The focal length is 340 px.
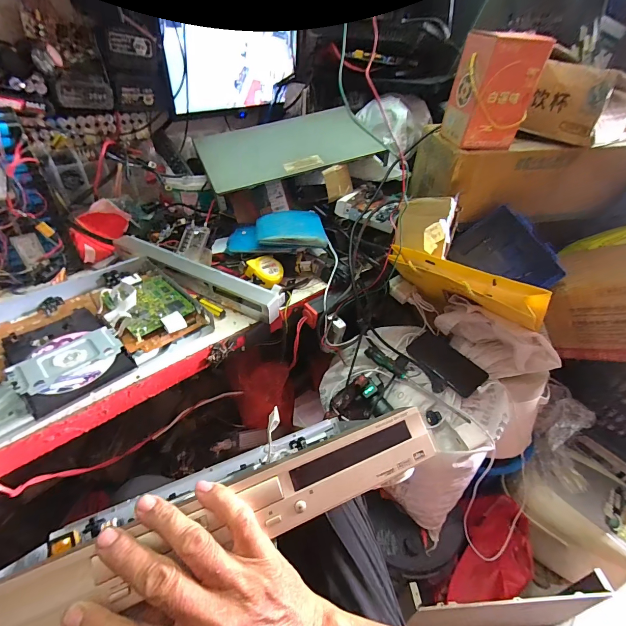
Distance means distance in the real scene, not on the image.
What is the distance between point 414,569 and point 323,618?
0.565 metres

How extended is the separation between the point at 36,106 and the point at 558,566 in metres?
1.541

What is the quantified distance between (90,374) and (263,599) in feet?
1.246

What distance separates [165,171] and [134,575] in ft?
2.743

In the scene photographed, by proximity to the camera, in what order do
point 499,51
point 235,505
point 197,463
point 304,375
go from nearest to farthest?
point 235,505 < point 499,51 < point 197,463 < point 304,375

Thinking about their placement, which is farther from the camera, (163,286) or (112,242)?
(112,242)

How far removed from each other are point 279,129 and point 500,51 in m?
0.515

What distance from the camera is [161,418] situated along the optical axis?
806 millimetres

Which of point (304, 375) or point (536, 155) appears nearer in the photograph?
point (536, 155)

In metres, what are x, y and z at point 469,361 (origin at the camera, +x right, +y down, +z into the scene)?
(0.333, 0.103, 0.717)

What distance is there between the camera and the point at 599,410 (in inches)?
34.35

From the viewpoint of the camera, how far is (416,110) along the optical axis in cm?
90.9

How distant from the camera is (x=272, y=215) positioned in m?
0.746

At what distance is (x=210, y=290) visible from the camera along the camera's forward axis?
0.645 meters

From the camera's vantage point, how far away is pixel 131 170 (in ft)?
2.657

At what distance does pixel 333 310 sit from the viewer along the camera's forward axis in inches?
27.56

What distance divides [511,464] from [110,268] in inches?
39.93

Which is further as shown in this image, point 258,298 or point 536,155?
point 536,155

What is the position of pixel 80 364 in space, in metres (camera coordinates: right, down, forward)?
(-0.329, 0.073, 0.475)

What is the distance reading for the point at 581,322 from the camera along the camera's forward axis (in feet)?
2.384

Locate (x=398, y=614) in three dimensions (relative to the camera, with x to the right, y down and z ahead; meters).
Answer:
(0.107, 0.379, 0.423)

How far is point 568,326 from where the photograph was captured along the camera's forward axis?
2.515 ft

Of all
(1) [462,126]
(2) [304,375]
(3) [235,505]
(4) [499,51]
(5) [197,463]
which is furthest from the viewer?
(2) [304,375]
